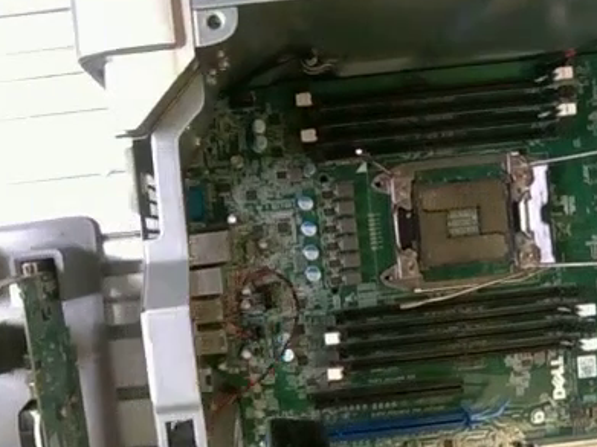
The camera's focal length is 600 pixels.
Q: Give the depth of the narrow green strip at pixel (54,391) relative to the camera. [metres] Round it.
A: 0.30
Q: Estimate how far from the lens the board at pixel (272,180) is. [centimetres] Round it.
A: 36
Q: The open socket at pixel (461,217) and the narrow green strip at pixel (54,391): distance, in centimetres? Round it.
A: 25
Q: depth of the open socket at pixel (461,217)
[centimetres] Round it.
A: 36
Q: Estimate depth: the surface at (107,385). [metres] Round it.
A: 0.36
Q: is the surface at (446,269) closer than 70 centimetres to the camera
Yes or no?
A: yes
